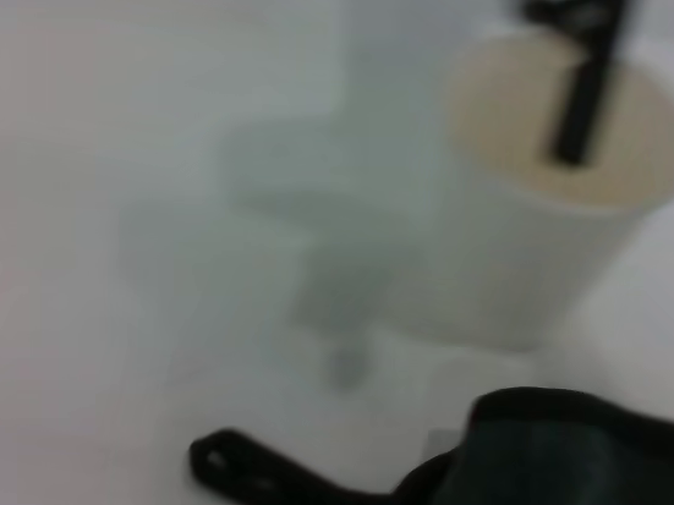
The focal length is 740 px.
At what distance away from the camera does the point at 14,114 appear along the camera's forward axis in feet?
0.940

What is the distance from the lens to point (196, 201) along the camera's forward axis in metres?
0.268

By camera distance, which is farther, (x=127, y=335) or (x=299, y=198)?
(x=299, y=198)

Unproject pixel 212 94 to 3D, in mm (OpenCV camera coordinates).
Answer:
(-51, -65, 304)

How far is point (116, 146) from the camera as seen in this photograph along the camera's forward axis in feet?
0.924

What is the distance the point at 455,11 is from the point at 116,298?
0.711 ft

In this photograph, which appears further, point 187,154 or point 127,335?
point 187,154

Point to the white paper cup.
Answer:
(551, 188)

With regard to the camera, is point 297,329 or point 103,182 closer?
point 297,329

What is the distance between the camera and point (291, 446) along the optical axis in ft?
0.704

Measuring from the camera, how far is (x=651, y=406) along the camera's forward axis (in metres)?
0.234

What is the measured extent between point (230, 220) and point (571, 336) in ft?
0.402

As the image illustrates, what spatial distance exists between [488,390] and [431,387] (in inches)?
0.70

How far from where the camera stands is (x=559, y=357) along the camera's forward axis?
0.794 ft

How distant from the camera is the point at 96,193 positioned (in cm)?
26.6

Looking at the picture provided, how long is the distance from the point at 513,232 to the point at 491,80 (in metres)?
0.044

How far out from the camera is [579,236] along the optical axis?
0.189m

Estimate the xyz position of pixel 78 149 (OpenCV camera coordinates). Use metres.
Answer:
(-0.096, -0.038, 0.278)
